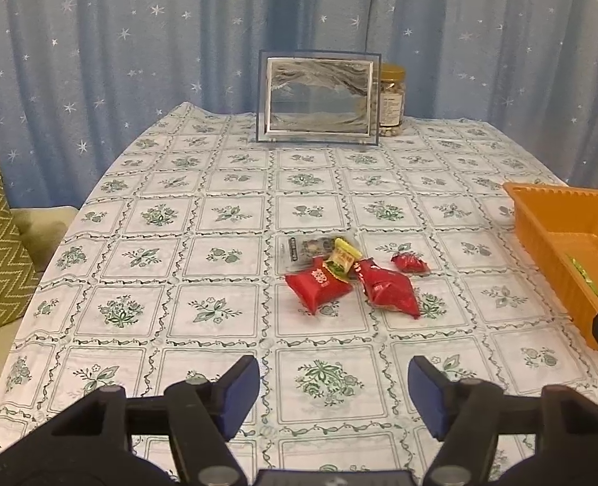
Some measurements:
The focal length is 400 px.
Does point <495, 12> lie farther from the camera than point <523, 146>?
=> No.
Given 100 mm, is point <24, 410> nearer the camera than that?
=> No.
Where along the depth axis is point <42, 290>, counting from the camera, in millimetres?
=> 395 mm.
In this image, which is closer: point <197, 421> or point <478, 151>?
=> Point <197, 421>.
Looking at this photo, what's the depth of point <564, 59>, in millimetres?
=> 835 mm.
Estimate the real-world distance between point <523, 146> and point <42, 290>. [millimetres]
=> 1204 mm.
